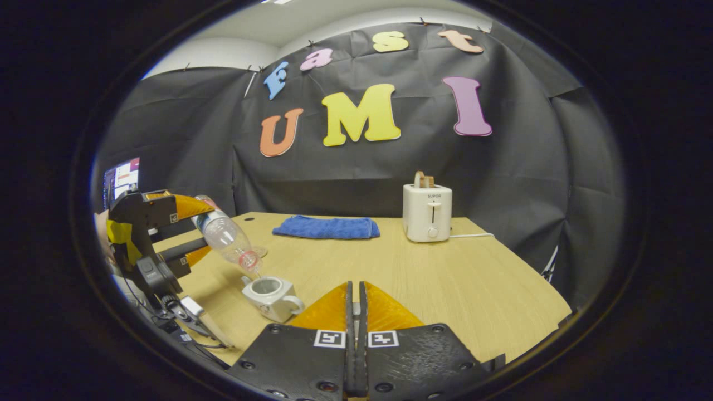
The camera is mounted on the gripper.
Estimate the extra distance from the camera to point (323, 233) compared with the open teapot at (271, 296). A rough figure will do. 15 inches.
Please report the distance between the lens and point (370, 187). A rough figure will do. 31 inches.
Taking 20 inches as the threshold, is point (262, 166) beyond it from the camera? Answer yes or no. Yes.
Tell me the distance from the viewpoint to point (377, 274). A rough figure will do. 14 inches.
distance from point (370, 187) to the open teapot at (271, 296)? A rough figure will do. 27 inches.
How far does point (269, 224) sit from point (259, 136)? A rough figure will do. 32 inches.
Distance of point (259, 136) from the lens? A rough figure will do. 42 inches.
